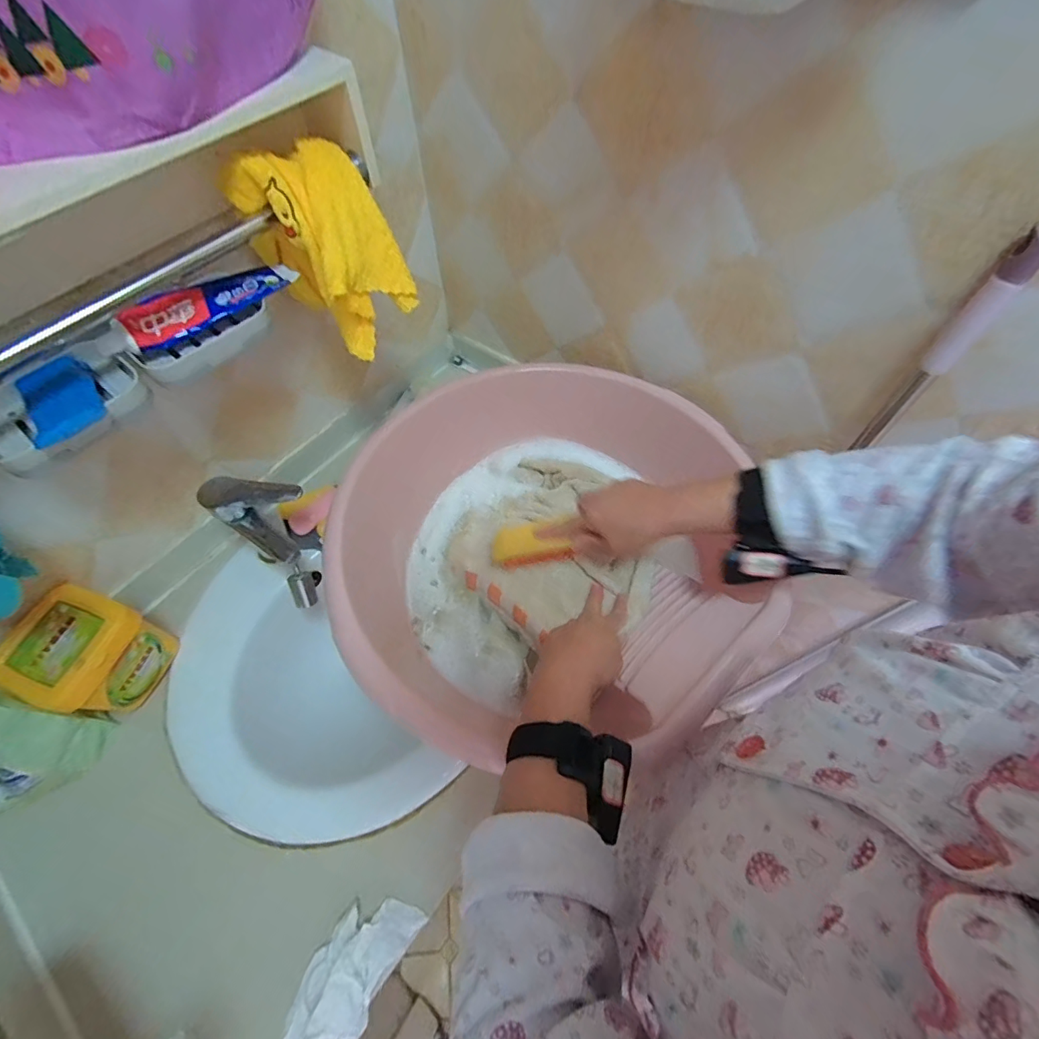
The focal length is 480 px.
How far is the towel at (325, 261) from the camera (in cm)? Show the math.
Edge pixels: (251, 152), (371, 362)
Physical size: about 24.6 cm
Apparent size = sqrt((371 - 251)^2 + (362 - 152)^2) = 242 px
Depth = focal length * physical size / apparent size = 480 * 24.6 / 242 = 48.8 cm
